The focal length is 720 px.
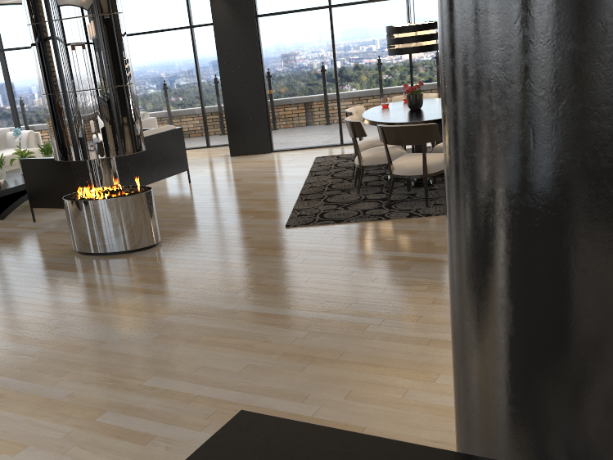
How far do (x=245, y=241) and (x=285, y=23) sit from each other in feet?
17.6

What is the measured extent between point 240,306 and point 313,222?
6.92 ft

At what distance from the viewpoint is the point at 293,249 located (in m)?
6.14

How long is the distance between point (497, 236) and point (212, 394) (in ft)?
7.08

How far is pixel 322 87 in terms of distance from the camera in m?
11.1

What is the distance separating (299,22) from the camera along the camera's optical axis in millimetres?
10858

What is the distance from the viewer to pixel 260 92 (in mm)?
11082

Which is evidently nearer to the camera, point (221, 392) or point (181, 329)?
point (221, 392)

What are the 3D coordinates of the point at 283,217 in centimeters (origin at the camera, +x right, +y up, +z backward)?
(-23, 13, -727)

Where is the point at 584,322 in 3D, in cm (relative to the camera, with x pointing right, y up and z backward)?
(76, -25, -203)

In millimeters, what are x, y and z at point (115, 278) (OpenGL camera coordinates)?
(-1569, -400, -5850)

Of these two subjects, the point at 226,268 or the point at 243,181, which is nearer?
the point at 226,268

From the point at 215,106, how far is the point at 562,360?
432 inches

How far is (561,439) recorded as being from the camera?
2132 mm

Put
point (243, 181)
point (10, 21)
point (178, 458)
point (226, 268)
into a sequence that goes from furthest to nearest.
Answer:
1. point (10, 21)
2. point (243, 181)
3. point (226, 268)
4. point (178, 458)

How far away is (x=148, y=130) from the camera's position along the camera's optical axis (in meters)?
8.99

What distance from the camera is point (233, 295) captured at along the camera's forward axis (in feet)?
17.0

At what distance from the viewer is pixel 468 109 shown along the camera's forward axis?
1.99m

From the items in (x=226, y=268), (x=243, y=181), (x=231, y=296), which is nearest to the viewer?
(x=231, y=296)

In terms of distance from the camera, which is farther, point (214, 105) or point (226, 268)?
point (214, 105)

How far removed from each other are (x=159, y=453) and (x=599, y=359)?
6.56ft

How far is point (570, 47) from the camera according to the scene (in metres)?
1.84

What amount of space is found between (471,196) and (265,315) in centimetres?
286
